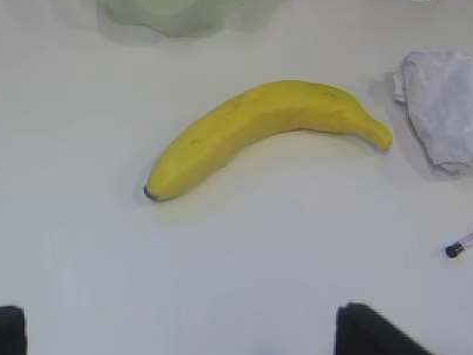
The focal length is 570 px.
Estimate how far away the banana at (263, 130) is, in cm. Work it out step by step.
Physical size ≈ 16.7 cm
Edges: (163, 154), (363, 108)
Apparent size = sqrt((363 - 163)^2 + (154 - 108)^2) = 205 px
Depth = focal length * physical size / apparent size = 570 * 16.7 / 205 = 46.4 cm
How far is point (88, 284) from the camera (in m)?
0.392
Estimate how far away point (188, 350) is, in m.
0.361
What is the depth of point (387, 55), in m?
0.542
